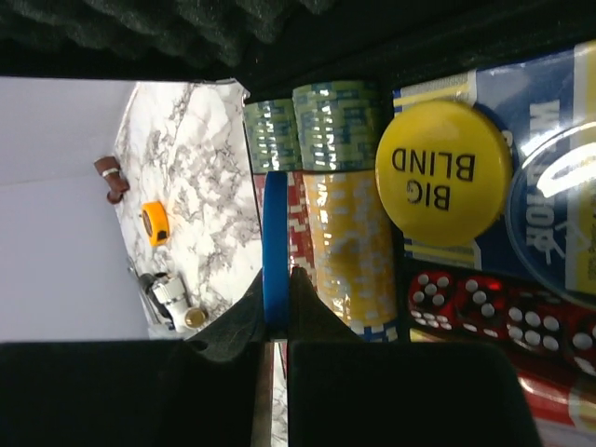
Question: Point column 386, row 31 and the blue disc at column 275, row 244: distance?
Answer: Straight line: 79 mm.

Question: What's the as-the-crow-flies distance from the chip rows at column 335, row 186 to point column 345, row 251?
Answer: Roughly 28 mm.

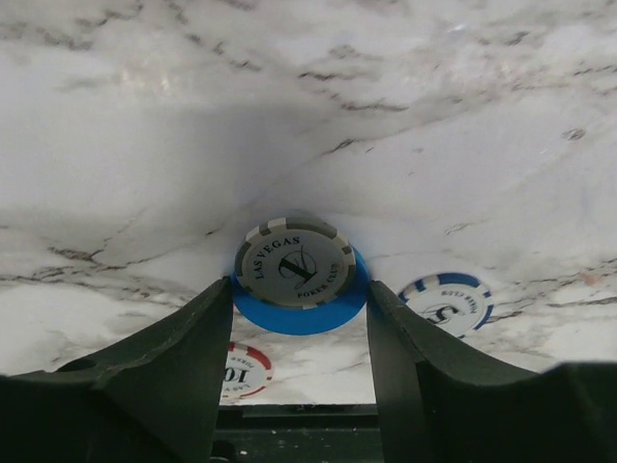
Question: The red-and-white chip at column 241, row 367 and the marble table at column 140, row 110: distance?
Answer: Straight line: 118 mm.

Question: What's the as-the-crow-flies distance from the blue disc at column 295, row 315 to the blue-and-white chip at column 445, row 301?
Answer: Roughly 58 mm.

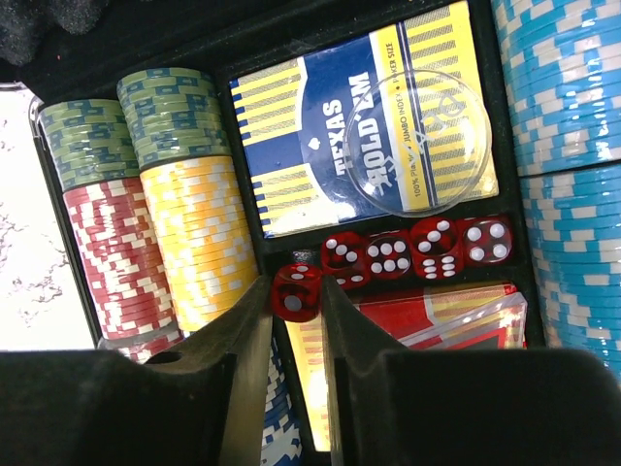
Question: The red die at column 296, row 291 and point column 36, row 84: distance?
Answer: Straight line: 145 mm.

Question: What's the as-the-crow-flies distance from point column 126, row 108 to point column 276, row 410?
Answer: Roughly 138 mm.

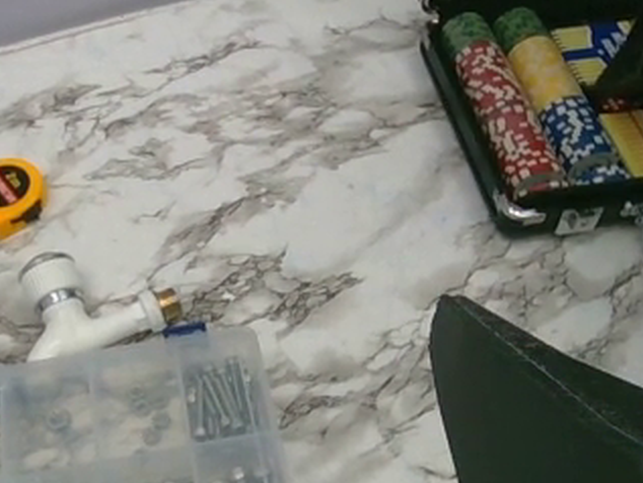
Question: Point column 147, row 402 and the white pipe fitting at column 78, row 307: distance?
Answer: Straight line: 83 mm.

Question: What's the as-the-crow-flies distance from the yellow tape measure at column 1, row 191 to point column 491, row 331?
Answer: Roughly 497 mm.

